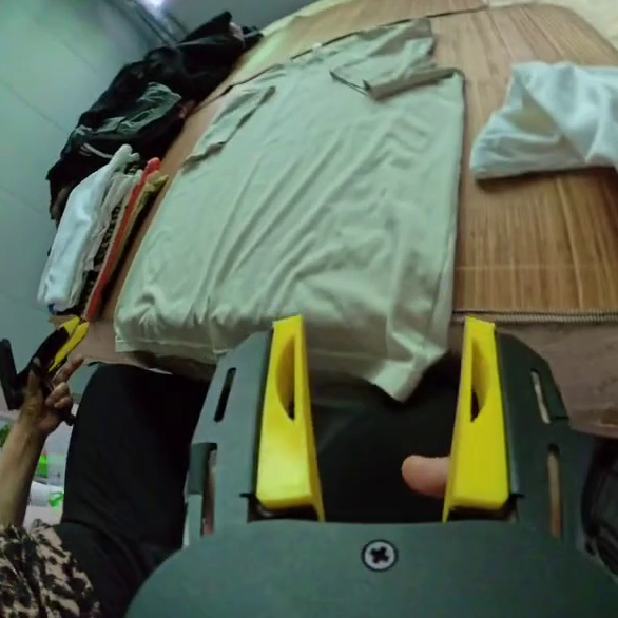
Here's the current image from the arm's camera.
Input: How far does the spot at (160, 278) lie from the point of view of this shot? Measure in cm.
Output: 50.6 cm
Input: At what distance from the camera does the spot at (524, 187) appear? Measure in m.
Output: 0.208 m
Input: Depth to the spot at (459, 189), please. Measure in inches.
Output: 9.7 in
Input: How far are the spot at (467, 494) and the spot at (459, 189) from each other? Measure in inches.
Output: 10.8 in
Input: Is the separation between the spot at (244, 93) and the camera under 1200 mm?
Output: yes
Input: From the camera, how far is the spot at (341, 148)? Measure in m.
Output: 0.368 m
